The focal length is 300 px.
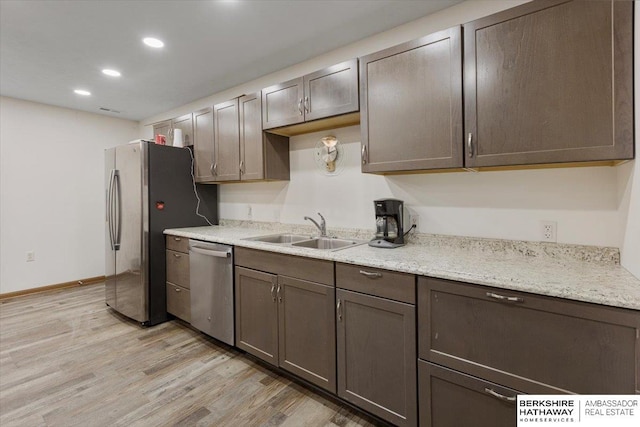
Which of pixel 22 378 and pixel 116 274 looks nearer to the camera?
pixel 22 378

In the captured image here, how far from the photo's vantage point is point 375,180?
2.42 m

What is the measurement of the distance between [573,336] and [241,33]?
109 inches

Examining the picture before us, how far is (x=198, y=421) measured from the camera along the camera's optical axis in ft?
5.79

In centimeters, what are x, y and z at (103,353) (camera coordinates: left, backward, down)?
(186, -257, 120)

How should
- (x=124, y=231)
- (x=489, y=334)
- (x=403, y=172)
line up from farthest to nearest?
(x=124, y=231), (x=403, y=172), (x=489, y=334)

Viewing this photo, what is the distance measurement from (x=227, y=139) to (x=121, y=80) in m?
1.45

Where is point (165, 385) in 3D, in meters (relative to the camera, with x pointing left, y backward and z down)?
(1.09, -2.12, 1.21)

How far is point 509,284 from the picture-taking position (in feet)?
4.04

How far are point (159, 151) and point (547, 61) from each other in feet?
10.6

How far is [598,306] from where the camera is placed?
108cm

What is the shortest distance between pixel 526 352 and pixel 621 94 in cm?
117

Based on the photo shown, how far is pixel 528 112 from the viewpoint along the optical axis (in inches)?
58.4

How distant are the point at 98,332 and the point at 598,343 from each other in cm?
379

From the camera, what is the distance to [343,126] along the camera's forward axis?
2564 millimetres

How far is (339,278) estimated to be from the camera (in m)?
1.79

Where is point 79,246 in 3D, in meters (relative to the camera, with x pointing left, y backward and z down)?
(3.63, -4.53, 0.50)

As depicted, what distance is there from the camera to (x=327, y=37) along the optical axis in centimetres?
245

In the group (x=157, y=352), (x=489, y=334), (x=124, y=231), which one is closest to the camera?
(x=489, y=334)

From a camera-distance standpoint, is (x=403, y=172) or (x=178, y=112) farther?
(x=178, y=112)

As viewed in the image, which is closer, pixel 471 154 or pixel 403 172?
pixel 471 154

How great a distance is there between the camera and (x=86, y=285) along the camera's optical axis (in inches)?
179

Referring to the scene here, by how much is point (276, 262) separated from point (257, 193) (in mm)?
1455
